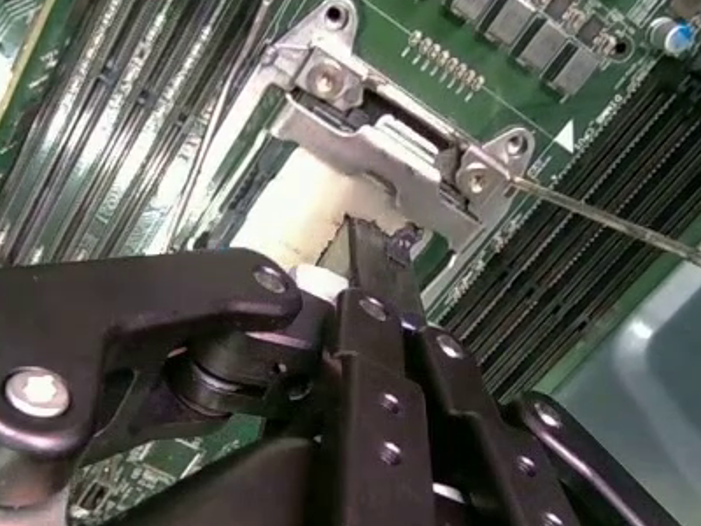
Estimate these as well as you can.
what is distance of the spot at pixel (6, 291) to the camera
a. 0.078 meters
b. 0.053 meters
a
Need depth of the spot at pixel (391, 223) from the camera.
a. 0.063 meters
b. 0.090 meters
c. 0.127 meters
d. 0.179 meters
d
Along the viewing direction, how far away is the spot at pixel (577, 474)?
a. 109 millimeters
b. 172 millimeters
a
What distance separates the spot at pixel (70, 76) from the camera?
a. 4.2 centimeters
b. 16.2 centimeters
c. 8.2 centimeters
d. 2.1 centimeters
b
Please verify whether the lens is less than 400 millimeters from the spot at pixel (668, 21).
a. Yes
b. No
a
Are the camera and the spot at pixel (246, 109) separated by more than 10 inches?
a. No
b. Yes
a
